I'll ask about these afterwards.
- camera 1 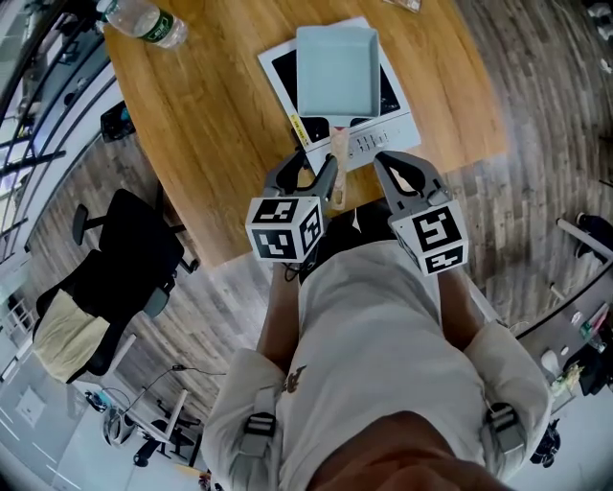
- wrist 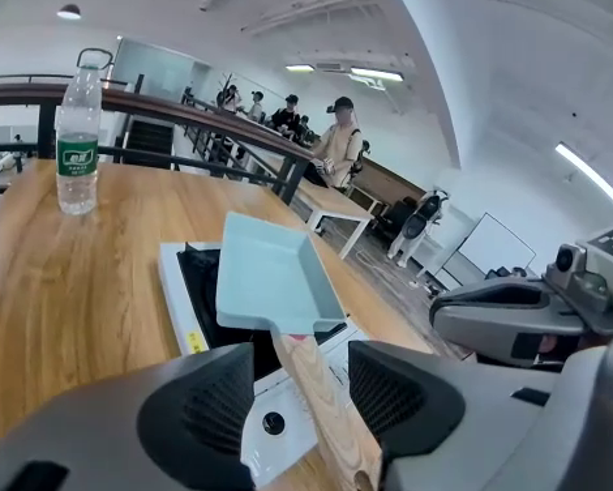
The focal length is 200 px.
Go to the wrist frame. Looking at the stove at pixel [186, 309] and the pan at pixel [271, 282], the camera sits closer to the stove.
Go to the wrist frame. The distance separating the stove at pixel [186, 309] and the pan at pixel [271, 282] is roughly 4.8 inches.
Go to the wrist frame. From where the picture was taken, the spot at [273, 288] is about 10.9 inches away.
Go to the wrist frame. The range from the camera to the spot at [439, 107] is 65.3 inches.
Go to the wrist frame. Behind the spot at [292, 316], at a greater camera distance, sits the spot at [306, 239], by 4.6 inches.
